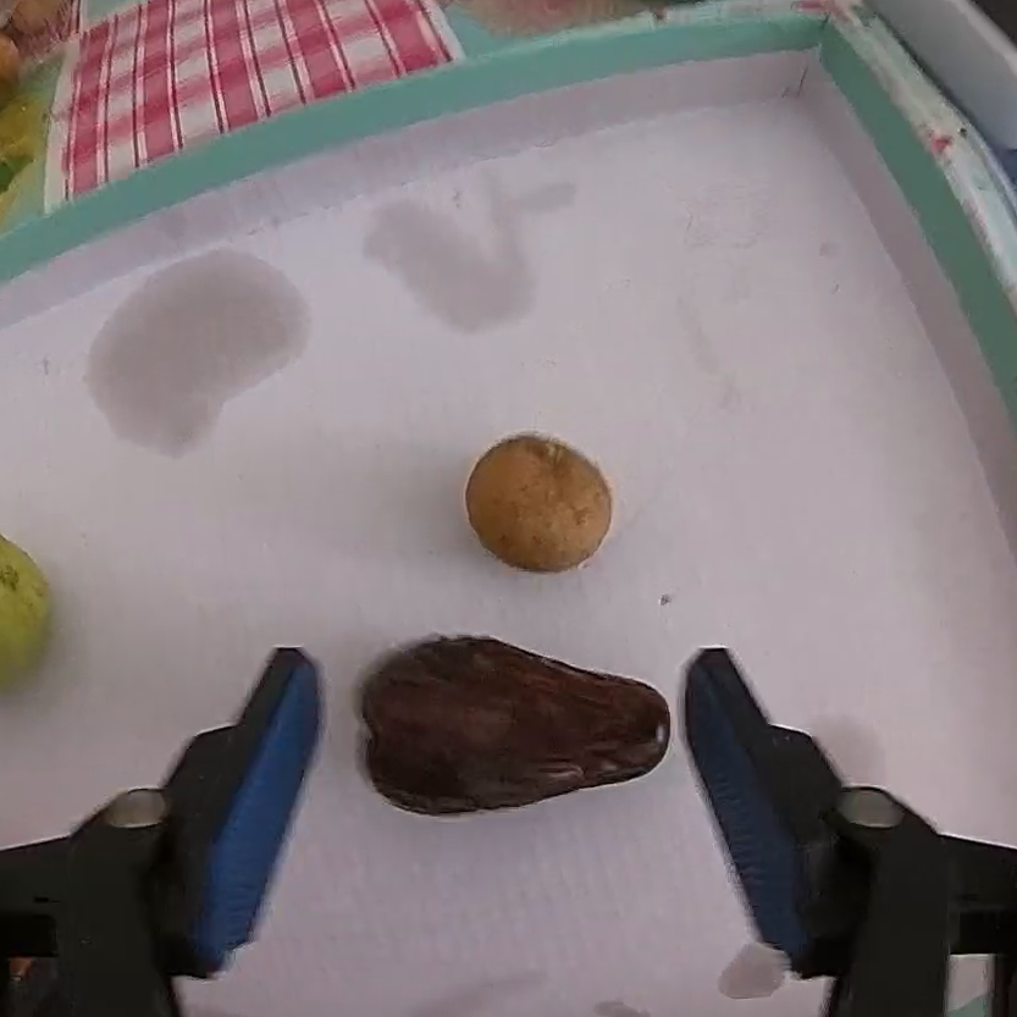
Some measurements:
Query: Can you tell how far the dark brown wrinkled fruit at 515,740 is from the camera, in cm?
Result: 11.5
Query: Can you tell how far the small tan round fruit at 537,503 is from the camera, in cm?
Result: 13.0
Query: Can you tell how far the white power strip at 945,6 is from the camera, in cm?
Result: 16.7
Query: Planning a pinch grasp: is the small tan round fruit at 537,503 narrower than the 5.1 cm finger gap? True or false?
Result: True.
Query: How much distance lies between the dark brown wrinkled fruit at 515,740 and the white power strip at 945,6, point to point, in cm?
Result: 23.6
